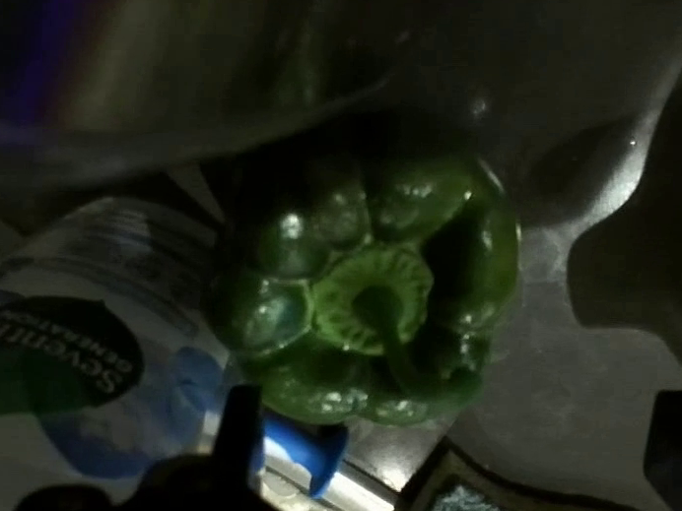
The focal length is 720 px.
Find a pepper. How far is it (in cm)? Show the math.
Location: (363, 288)
Edge pixels: (223, 271), (517, 273)
Size in pixels = √((517 − 223)² + (273 − 271)²) = 294 px
Physical size ≈ 7.1 cm
Distance = focal length × physical size ÷ size in pixels = 720 × 7.1 ÷ 294 = 17.4 cm
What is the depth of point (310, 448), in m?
0.274
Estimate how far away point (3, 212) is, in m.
0.273
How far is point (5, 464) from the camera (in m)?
0.142
